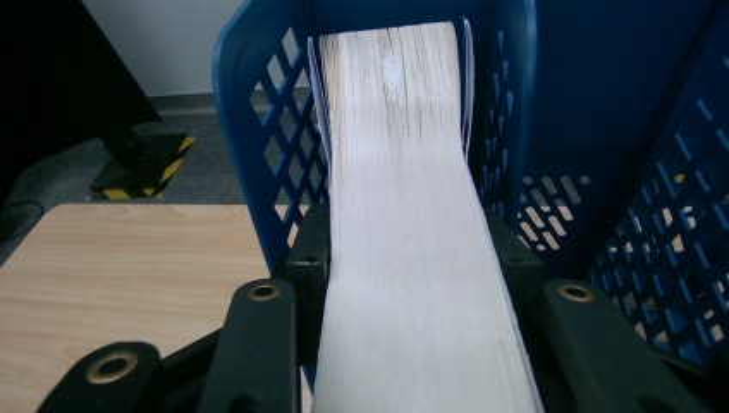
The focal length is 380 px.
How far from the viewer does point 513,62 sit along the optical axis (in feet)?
0.35

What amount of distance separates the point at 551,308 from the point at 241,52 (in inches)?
4.34

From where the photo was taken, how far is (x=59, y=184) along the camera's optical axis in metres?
1.48

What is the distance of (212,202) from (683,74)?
134.1cm

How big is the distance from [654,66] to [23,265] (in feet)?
2.05

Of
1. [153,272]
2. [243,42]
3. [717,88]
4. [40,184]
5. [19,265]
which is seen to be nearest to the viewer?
[243,42]

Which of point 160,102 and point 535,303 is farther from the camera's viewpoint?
point 160,102

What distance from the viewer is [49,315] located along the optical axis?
395 millimetres

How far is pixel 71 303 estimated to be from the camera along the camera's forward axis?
400 mm

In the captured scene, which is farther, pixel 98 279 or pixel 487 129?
pixel 98 279

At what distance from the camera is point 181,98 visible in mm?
1616

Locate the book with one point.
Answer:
[413, 215]

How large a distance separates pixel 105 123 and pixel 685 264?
5.342 feet

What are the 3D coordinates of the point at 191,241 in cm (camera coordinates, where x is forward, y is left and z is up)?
(42.3, 19.5, -4.0)

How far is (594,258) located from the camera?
254mm

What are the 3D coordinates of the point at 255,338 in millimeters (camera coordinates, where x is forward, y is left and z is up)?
(59, 17, -21)

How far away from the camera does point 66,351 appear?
0.36m

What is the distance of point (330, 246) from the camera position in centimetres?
8.4
